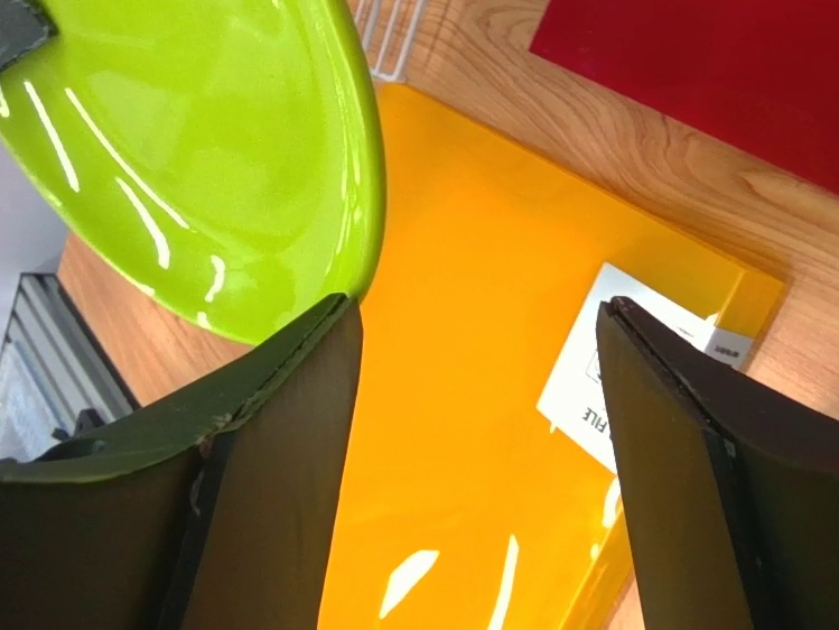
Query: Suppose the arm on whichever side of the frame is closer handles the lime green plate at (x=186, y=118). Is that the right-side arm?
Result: No.
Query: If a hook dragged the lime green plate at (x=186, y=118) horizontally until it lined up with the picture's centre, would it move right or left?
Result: Right.
